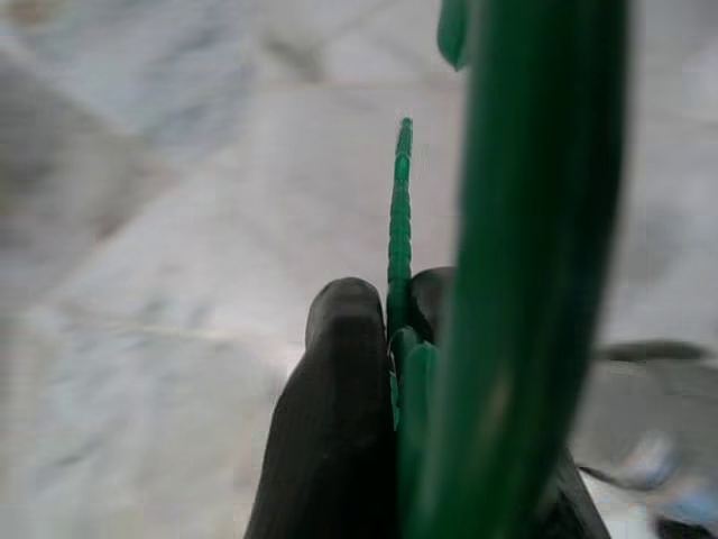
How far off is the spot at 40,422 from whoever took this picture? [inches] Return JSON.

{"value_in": 29.4}

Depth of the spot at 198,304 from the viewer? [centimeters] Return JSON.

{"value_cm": 70.4}

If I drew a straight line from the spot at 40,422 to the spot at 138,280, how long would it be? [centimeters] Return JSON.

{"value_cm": 28.5}

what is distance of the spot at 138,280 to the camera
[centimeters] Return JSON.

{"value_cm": 74.2}

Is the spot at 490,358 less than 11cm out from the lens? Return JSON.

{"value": true}

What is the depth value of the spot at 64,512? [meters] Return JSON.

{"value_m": 0.739}

